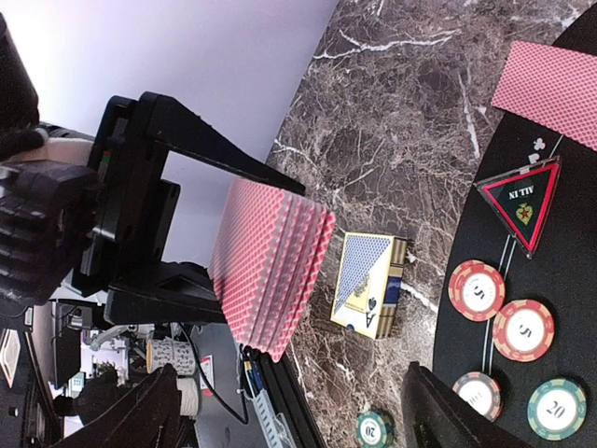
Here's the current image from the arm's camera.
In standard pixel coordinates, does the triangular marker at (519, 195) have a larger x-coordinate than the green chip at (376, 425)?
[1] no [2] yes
[2]
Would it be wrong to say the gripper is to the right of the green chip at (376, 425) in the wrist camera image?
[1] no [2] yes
[2]
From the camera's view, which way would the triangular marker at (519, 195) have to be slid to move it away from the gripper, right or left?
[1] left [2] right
[2]
